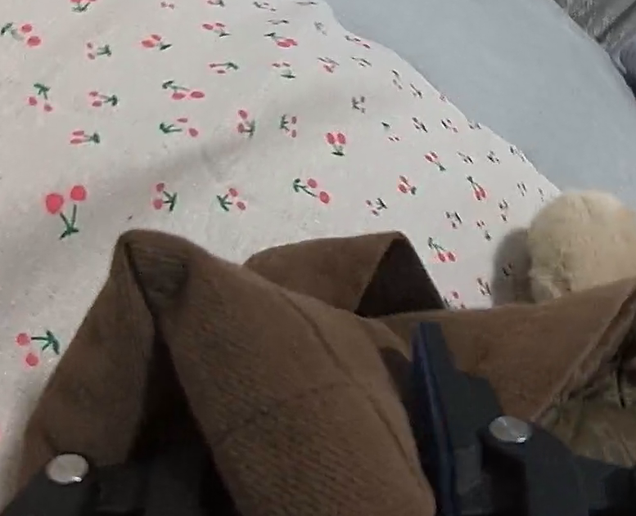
What's the distance to point (477, 86) from the camera position? -> About 0.407 metres
At what distance from the camera does point (387, 14) appear? -> About 0.380 metres
Does the camera see point (283, 163) from a shorter distance than point (608, 506)? -> No
How far does the camera sit from point (342, 424)? -> About 0.070 metres
How much distance separates the camera from point (566, 179)? -> About 0.422 metres
How far from the camera would you say point (117, 161) is? -> About 0.164 metres
